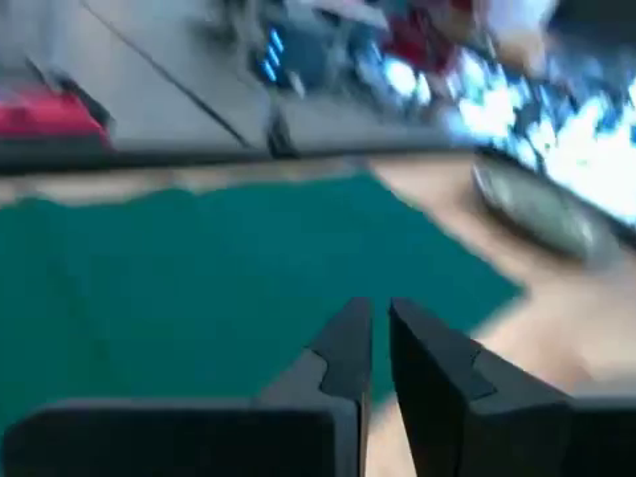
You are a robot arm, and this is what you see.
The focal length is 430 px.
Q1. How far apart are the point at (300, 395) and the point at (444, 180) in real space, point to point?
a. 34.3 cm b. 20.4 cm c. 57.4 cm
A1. c.

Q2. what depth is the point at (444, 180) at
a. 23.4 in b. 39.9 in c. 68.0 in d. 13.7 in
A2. a.

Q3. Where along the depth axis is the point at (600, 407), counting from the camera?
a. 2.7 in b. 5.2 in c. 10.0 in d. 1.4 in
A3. d.

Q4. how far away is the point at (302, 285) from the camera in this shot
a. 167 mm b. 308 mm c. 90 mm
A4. b.

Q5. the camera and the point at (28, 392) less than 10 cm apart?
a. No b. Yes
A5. a.

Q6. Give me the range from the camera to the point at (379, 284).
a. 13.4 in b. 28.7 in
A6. a.

